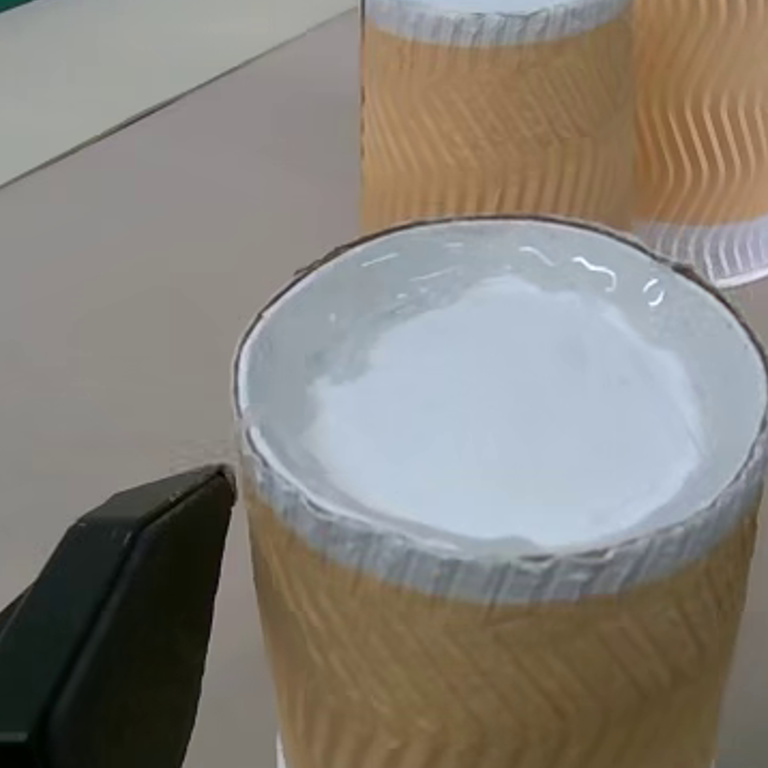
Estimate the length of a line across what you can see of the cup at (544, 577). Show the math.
Actual size ~ 4.9 cm
Opposite edges: (260, 605), (749, 558)
Size in the image = sqrt((749 - 260)**2 + (605 - 558)**2) = 491 px
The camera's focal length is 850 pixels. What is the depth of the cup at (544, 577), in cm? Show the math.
Depth = focal length * actual size / size in the image = 850 * 4.9 / 491 = 8.5 cm
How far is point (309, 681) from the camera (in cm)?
8.8
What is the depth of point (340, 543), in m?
0.073
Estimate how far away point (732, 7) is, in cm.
18.0
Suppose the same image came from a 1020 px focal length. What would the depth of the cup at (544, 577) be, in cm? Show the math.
Depth = focal length * actual size / size in the image = 1020 * 4.9 / 491 = 10.2 cm
